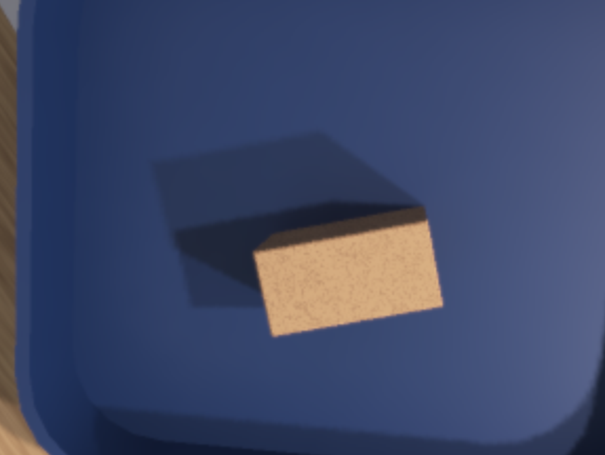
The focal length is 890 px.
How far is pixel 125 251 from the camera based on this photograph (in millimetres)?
430

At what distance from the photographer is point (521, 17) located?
0.396 meters

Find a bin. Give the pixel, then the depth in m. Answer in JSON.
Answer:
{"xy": [365, 104], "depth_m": 0.409}

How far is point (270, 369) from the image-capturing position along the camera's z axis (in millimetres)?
430

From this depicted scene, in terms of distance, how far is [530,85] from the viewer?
0.399 metres

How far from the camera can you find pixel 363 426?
1.408 ft

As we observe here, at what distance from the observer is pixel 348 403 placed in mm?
428

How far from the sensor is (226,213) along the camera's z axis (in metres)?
0.423

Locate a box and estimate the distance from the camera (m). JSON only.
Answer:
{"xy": [348, 270], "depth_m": 0.363}

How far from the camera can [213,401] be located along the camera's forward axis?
17.16 inches
